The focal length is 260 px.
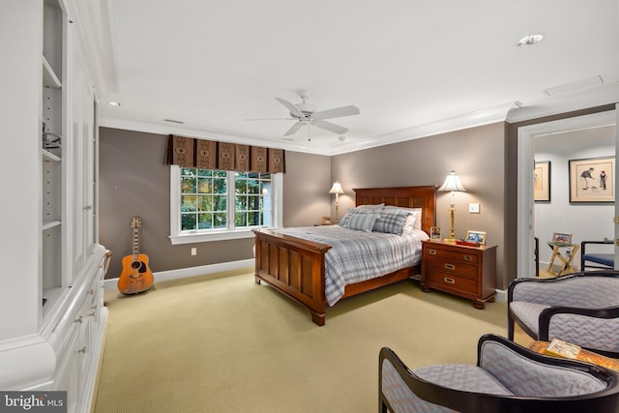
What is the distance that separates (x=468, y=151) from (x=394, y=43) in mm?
2354

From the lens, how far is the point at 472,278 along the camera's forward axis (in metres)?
3.19

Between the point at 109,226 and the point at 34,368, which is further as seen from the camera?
the point at 109,226

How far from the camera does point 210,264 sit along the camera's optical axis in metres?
4.50

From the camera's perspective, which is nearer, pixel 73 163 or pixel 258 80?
pixel 73 163

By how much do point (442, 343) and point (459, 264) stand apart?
1.31 m

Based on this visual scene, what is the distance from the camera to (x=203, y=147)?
4.37 metres

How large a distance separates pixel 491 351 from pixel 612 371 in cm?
44

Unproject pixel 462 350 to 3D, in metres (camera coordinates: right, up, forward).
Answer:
(1.30, -1.22, 2.21)

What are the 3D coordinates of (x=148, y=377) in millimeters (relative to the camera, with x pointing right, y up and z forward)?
(-1169, -1243, 1898)

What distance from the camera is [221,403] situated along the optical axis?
5.48 ft

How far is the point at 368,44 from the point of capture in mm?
1974

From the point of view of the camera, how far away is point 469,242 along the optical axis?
340cm

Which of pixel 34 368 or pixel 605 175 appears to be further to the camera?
pixel 605 175

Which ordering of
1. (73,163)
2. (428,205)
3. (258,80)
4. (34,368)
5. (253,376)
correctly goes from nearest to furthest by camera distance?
(34,368) < (73,163) < (253,376) < (258,80) < (428,205)

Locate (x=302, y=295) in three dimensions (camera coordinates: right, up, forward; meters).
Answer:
(-0.08, -1.01, 2.97)

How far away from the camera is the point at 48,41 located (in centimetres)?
121

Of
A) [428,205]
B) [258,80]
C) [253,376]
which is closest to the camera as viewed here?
[253,376]

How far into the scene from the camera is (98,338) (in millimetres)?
2176

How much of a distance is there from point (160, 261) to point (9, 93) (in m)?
3.72

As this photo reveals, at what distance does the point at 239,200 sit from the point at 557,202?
5.69m

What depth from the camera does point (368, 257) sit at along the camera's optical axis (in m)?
3.14

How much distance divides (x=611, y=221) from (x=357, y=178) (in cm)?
403
